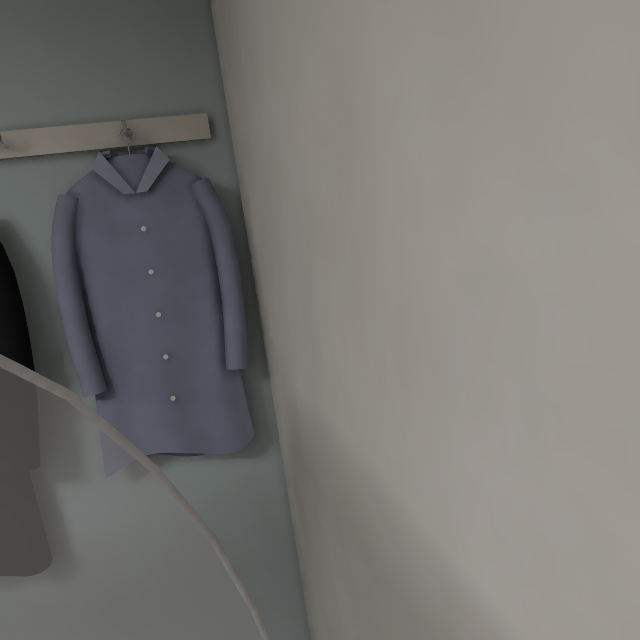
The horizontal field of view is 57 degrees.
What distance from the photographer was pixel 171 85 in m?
1.394

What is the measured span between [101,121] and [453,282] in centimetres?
124.7

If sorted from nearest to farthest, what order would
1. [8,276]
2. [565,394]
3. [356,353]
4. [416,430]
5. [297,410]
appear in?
[565,394] < [416,430] < [356,353] < [297,410] < [8,276]

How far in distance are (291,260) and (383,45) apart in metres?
0.509

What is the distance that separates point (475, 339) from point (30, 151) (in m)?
1.287

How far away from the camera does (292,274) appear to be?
35.74 inches

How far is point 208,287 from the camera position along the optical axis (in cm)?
137.4

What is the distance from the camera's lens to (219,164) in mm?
1428

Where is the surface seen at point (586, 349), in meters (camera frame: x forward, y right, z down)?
(0.244, 0.111, 0.012)

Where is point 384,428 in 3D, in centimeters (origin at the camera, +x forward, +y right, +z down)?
(55.4, 6.1, 10.2)

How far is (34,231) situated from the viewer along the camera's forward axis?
1347 millimetres

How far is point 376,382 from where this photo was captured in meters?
0.555

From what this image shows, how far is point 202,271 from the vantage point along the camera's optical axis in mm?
1369

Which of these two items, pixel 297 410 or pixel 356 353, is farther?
pixel 297 410

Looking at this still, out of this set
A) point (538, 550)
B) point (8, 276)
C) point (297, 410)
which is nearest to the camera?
point (538, 550)

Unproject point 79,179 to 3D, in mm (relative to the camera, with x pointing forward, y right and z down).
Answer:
(1362, -557, -325)

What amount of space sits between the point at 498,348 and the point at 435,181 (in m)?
0.111

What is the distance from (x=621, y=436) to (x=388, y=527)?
1.327ft

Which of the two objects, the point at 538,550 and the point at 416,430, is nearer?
the point at 538,550

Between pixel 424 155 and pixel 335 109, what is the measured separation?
0.659 feet

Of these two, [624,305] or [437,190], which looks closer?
[624,305]

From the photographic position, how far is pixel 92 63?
4.444ft

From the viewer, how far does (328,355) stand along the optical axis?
0.746m
